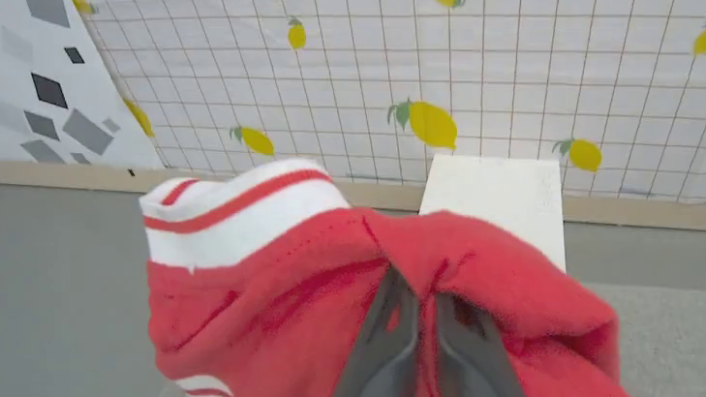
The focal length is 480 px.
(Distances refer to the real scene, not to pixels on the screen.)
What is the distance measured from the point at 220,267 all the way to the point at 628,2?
0.682 metres

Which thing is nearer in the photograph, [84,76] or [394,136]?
[394,136]

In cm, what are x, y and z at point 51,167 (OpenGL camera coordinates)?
(-69.4, 6.9, -117.1)

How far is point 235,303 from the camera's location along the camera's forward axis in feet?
0.410

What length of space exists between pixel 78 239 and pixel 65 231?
5.5 centimetres

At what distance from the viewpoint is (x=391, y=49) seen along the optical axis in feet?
2.439

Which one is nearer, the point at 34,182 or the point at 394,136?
the point at 394,136

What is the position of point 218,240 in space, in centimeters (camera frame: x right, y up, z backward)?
(-3.6, -1.1, -13.0)

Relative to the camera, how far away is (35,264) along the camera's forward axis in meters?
1.027

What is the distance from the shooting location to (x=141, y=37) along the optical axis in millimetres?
853

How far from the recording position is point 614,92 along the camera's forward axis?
0.683m

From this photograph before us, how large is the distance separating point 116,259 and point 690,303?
0.997m

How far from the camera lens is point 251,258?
12.4cm

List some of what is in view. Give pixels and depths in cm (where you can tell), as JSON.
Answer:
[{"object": "white box", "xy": [492, 192], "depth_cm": 75.4}, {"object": "garment", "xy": [547, 322]}]

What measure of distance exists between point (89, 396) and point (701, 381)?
2.708 feet

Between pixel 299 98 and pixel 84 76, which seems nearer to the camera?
pixel 299 98

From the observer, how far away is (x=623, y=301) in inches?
12.38

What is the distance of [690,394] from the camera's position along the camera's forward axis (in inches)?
9.68
